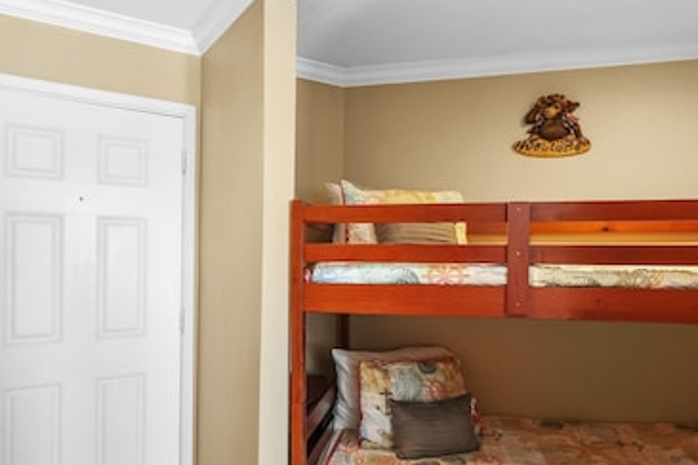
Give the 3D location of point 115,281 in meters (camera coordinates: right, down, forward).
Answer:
(-1.09, 0.23, 2.20)

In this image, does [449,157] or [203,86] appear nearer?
[203,86]

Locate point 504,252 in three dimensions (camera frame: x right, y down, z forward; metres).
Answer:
(0.53, 0.07, 1.72)

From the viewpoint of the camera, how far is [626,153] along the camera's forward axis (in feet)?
9.26

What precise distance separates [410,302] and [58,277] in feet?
4.99

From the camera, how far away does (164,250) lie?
2.32 meters

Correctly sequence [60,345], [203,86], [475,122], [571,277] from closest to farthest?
[571,277] < [60,345] < [203,86] < [475,122]

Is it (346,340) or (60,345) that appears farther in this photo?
(346,340)

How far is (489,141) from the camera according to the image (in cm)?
293

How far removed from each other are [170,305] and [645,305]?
1962mm

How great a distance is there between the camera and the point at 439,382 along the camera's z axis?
243 centimetres

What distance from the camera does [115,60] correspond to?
2230mm

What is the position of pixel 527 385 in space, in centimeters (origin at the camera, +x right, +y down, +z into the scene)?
(98, 86, 278)

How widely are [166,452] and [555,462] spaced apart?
178 centimetres

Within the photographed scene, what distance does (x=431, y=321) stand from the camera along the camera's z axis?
9.31ft

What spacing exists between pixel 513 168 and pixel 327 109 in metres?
1.15

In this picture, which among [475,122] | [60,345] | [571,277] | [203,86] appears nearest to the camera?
[571,277]

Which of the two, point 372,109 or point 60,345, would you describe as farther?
point 372,109

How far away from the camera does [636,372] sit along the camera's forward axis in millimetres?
2717

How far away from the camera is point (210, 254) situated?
89.3 inches

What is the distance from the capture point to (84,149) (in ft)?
7.00

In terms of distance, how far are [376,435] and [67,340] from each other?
4.75ft

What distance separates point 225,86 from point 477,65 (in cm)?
151
